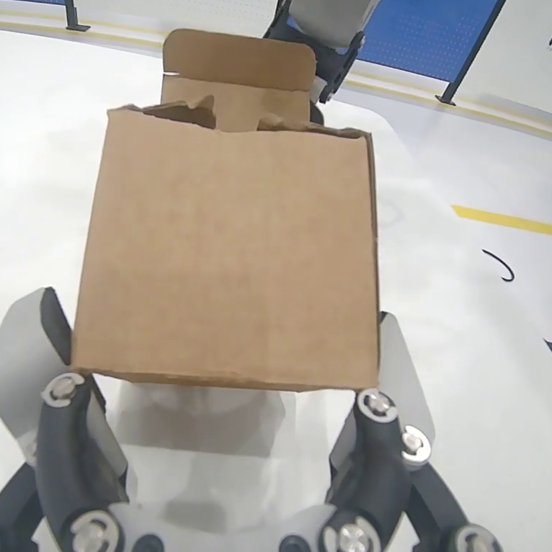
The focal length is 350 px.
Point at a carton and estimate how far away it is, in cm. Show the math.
Position in the image: (229, 247)
Opposite edges: (94, 202), (374, 217)
Apparent size = sqrt((374 - 94)**2 + (217 - 202)**2) = 280 px
Physical size ~ 8.3 cm
Distance from the camera = focal length * physical size / apparent size = 350 * 8.3 / 280 = 10.4 cm
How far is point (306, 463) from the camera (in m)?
0.15
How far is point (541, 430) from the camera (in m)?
0.19
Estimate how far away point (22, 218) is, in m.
0.22
